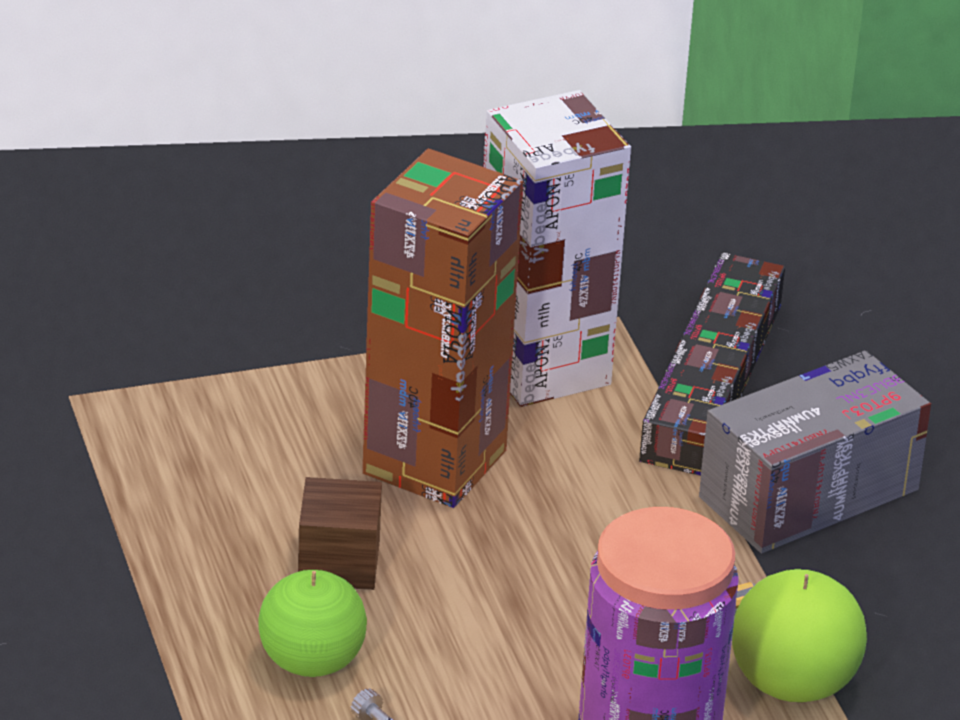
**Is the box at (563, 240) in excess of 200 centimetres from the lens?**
Yes

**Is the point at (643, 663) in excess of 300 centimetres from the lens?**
No

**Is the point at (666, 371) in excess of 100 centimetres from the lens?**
Yes

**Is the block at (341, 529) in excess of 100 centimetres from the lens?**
Yes

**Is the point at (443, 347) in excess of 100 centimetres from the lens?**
Yes

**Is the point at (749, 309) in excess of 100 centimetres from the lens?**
Yes

